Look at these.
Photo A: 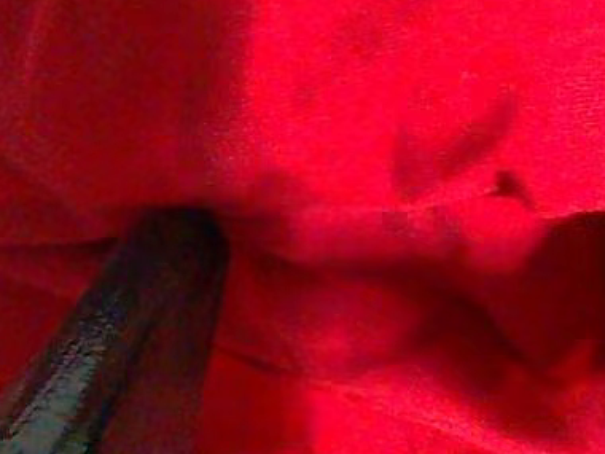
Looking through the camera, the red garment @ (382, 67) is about 0.075 metres away.
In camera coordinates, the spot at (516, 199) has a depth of 0.084 metres.
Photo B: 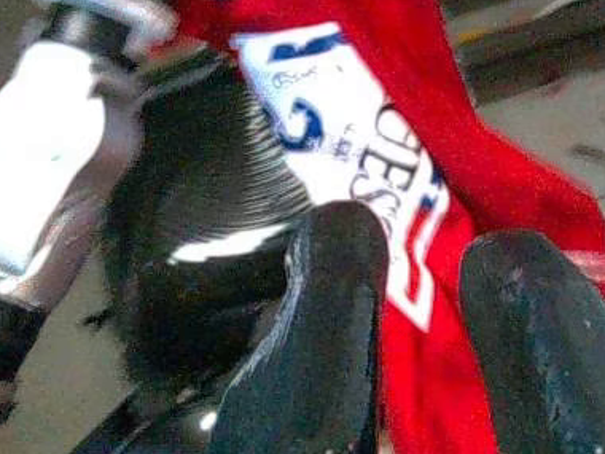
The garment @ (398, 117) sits 0.329 metres from the camera.
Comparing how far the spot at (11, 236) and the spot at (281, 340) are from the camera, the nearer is the spot at (281, 340).
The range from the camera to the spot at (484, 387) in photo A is 0.102 metres.
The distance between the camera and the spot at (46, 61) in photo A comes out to 0.084 metres.
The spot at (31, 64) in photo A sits 0.084 metres from the camera.
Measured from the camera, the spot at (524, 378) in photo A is 0.102 metres away.
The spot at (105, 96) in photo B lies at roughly 0.328 metres from the camera.
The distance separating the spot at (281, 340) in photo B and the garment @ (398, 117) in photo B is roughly 0.271 metres.
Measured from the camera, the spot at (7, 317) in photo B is 0.321 metres away.
